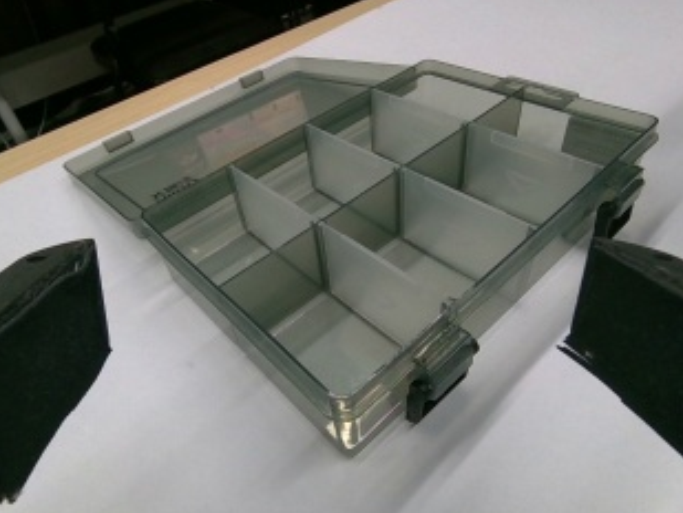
Operator: how far away is pixel (195, 379) from the camera in this shot
Robot: 18.9 cm
Operator: So how far away from us is pixel (155, 211) in this picture?
Robot: 20.7 cm
Operator: Distance, pixel (197, 334) to pixel (452, 142)?
Robot: 14.6 cm
Operator: Based on this photo, what's the distance between pixel (69, 14) and pixel (155, 211)?
Robot: 186.7 cm
Operator: I'd like the distance from the camera to pixel (36, 319).
Robot: 6.7 cm
Operator: Quick one: depth of pixel (566, 131)?
Robot: 25.1 cm
